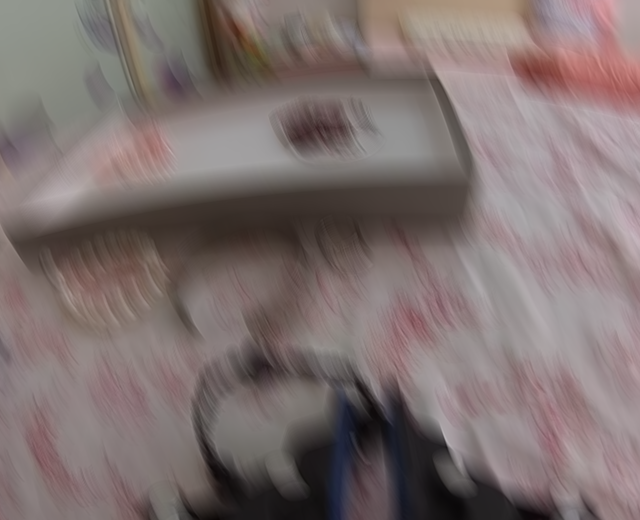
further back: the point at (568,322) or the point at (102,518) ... The point at (568,322)
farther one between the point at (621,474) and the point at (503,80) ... The point at (503,80)
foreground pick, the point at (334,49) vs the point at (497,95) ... The point at (497,95)
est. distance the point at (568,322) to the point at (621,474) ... 7 cm
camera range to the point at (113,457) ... 12 cm
